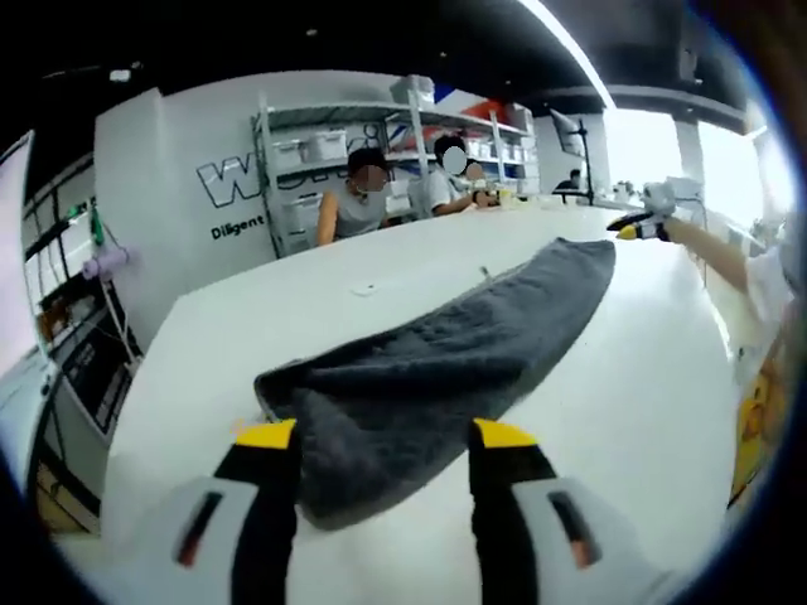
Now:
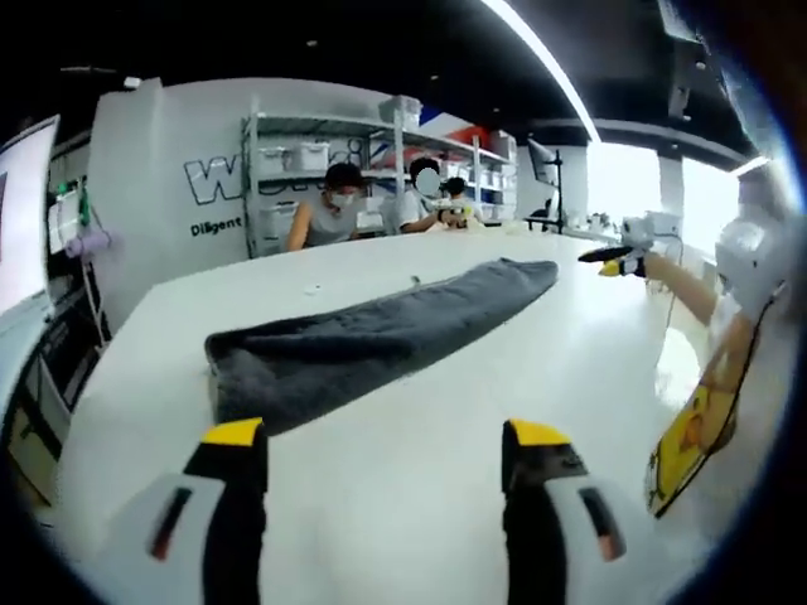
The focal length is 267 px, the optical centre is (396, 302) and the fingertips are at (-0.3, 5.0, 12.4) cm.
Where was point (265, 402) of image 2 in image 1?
[361, 471]
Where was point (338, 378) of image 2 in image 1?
[452, 422]
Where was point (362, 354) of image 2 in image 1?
[467, 383]
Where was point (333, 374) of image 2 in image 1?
[442, 417]
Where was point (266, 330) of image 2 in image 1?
[335, 358]
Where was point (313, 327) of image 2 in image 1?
[391, 345]
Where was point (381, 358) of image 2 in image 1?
[492, 386]
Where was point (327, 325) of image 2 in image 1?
[407, 341]
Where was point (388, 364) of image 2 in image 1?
[504, 393]
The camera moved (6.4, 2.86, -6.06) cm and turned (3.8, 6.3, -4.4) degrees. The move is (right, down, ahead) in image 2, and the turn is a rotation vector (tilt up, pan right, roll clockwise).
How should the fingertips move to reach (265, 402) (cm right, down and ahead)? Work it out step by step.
Same point in image 1: (361, 471)
Lens distortion: too large to triangulate
Estimated depth ~ 18.4 cm
Right of the camera ~ -10.5 cm
Down from the camera ~ 8.0 cm
From the fingertips = (right, down, depth) - fingertips = (-10.5, 8.0, 18.4) - (-0.3, 5.0, 12.4) = (-10.2, 3.0, 6.0) cm
Between the fingers? no
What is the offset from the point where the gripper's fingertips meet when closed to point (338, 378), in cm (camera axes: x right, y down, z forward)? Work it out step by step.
Same point in image 1: (452, 422)
Lens distortion: too large to triangulate
Estimated depth ~ 22.7 cm
Right of the camera ~ -5.2 cm
Down from the camera ~ 6.8 cm
From the fingertips = (right, down, depth) - fingertips = (-5.2, 6.8, 22.7) - (-0.3, 5.0, 12.4) = (-4.9, 1.8, 10.3) cm
Between the fingers? no
